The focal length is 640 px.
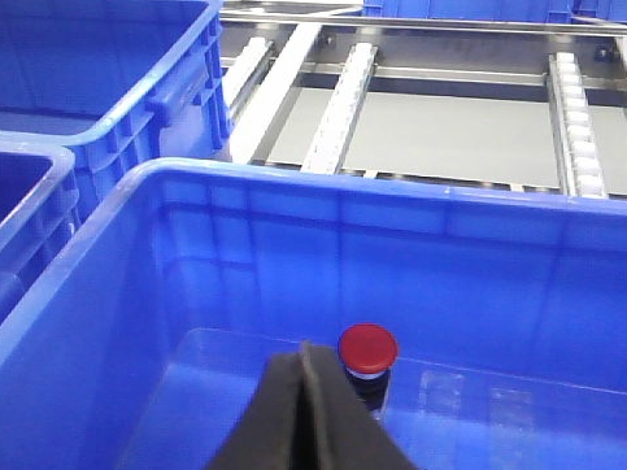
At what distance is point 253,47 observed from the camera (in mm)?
1037

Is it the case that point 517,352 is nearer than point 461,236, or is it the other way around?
point 461,236

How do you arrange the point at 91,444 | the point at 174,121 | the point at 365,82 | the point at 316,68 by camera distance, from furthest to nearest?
the point at 316,68 → the point at 365,82 → the point at 174,121 → the point at 91,444

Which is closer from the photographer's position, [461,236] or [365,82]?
[461,236]

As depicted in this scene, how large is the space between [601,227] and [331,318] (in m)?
0.199

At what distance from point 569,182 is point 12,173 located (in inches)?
21.74

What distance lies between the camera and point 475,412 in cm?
46.7

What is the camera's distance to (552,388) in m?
0.479

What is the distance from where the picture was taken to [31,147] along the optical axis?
0.463 m

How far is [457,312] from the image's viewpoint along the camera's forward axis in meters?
0.459

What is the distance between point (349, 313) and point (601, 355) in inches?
6.92

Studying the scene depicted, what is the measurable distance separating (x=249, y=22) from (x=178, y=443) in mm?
803

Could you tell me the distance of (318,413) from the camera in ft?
0.295

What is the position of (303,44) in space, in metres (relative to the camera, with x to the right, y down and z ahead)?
(-0.016, -0.298, 0.999)

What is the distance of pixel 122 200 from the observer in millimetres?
409

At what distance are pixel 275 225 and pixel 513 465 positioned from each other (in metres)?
0.225

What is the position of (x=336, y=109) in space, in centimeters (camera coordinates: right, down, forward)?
(3.2, -17.1, 87.2)

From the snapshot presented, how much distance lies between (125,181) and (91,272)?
7.7cm

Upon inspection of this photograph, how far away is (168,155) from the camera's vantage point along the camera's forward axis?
606 mm

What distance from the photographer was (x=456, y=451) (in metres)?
0.451

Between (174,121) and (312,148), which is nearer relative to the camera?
(174,121)

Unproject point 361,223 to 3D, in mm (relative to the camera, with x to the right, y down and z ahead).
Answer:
(32, -7, 428)

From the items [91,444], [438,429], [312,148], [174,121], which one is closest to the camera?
[91,444]
